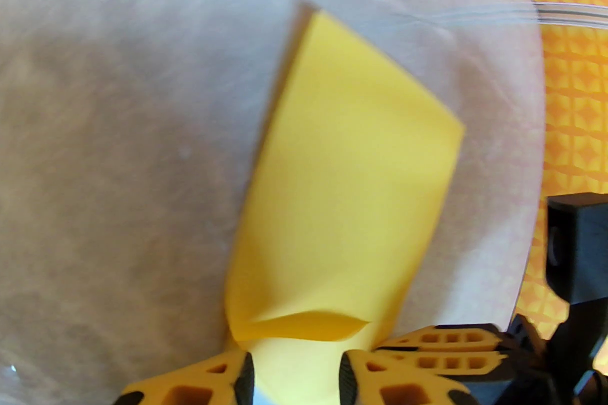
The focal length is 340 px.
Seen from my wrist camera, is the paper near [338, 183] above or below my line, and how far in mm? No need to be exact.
up: 34
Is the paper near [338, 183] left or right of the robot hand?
right
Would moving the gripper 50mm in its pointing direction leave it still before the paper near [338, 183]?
nope
